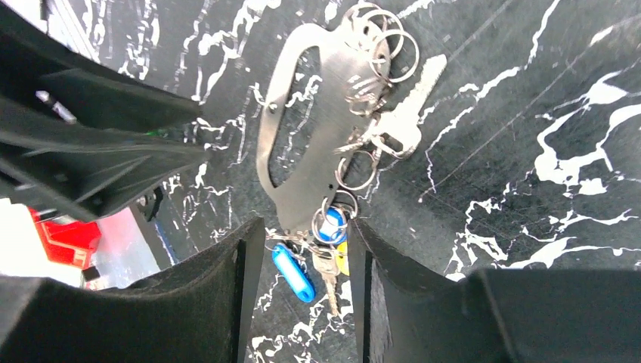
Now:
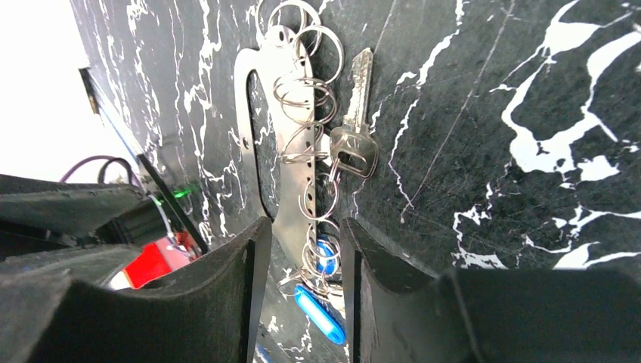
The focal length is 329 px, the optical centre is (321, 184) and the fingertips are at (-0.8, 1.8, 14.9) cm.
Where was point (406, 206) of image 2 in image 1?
[428, 189]
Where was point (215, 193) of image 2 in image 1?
[203, 142]
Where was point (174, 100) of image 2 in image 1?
[185, 38]
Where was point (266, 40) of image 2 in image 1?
[346, 28]
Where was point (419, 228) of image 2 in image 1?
[434, 209]
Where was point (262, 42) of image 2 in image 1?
[338, 25]
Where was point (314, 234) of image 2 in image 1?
[327, 204]
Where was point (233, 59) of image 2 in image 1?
[289, 21]
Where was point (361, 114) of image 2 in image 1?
[416, 107]
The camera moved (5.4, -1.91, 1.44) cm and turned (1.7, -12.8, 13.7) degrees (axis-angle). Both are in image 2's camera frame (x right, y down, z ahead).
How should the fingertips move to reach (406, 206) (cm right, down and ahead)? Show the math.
Same point in image 1: (428, 189)
Lens distortion: small
With the camera's turn undone = (428, 189) rotated by (-1.7, 12.8, -13.7) degrees = (516, 162)
Disparity in x = 516 - 406 = 110 px
Pixels from centre = 516 - 321 = 195 px
Depth = (focal length * move right - pixels from centre * move ahead) / disparity = (329 * 5.4 - 195 * 1.44) / 110 = (1776.6 - 280.8) / 110 = 1495.8 / 110 = 13.6 cm
Right of the camera = (x - centre x) * depth / focal length = (406 - 321) * 13.6 / 329 = 3.5 cm
Down from the camera = (y - centre y) * depth / focal length = (206 - 184) * 13.6 / 329 = 0.9 cm
From the fingertips = (right, down, depth) - fingertips = (3.5, 0.9, 13.6) - (-0.8, 1.8, 14.9) = (4.3, -0.9, -1.3) cm
Is that point where the fingertips would close? maybe
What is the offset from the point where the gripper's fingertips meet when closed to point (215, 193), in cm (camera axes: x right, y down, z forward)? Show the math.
Same point in image 1: (203, 142)
Lens distortion: small
With the camera's turn undone = (203, 142) rotated by (-1.7, 12.8, -13.7) degrees = (276, 173)
Disparity in x = 276 - 215 = 61 px
Pixels from centre = 276 - 321 = -45 px
Depth = (focal length * move right - pixels from centre * move ahead) / disparity = (329 * 5.4 - (-45) * 1.44) / 61 = (1776.6 - (-64.8)) / 61 = 1841.4 / 61 = 30.2 cm
Right of the camera = (x - centre x) * depth / focal length = (215 - 321) * 30.2 / 329 = -9.7 cm
Down from the camera = (y - centre y) * depth / focal length = (193 - 184) * 30.2 / 329 = 0.8 cm
From the fingertips = (right, down, depth) - fingertips = (-9.7, 0.8, 30.2) - (-0.8, 1.8, 14.9) = (-8.9, -1.0, 15.3) cm
Is that point where the fingertips would close? no
